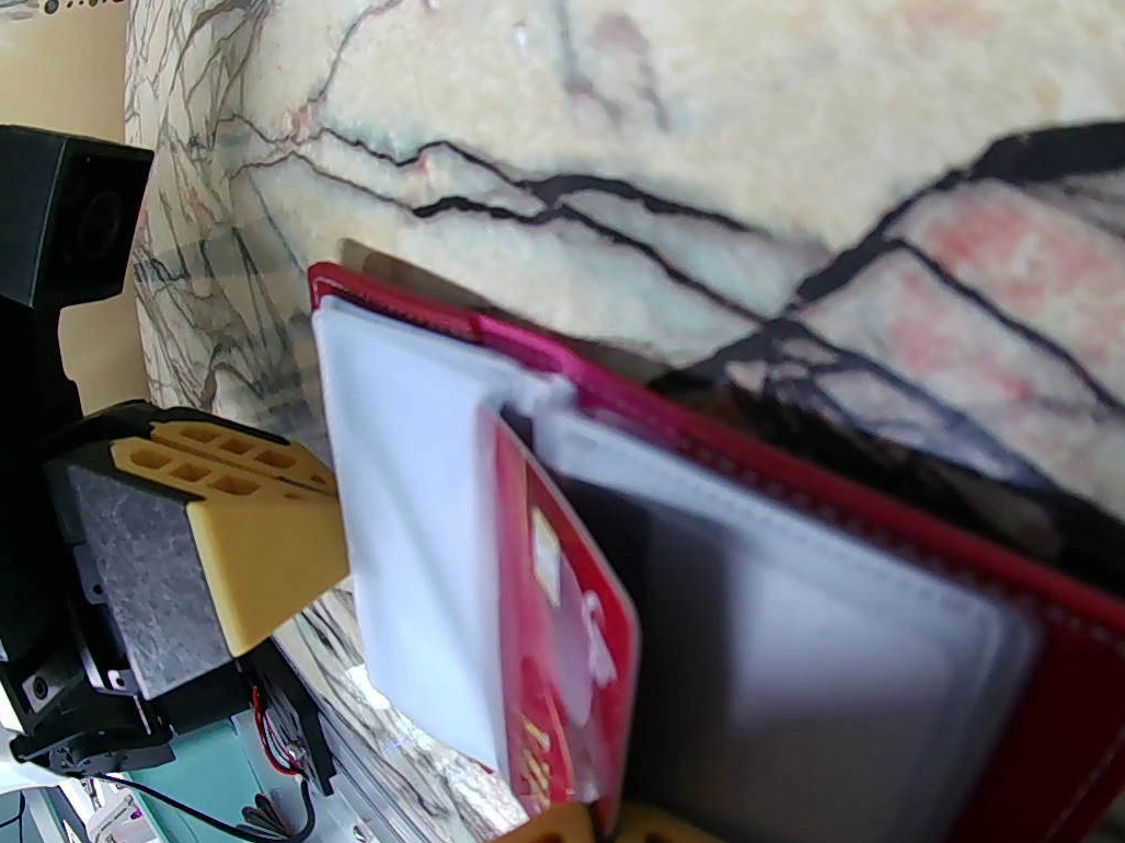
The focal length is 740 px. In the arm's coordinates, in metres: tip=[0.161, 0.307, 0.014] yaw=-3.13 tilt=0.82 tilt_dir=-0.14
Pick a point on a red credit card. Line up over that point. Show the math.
Red credit card: pixel (558, 591)
Spot straight below the gripper: (642, 766)
Error right in the image: about -0.013 m
Error up in the image: about 0.026 m
Image right, in the arm's axes = (cos(yaw), sin(yaw)) = (cos(-3.13), sin(-3.13)) = (-1.000, -0.012)
Image up, in the arm's axes = (-sin(yaw), cos(yaw)) = (0.012, -1.000)
Move = error right * image right + error up * image up = -0.013 * (-1.000, -0.012) + 0.026 * (0.012, -1.000) = (0.013, -0.026) m
New position = tip + move = (0.161, 0.307) + (0.013, -0.026) = (0.174, 0.281) m
Length of the move = sqrt(0.013^2 + (-0.026)^2) = 0.029 m
Lined up to begin with (within 0.02 m)? 0.029 >= 0.02, so no
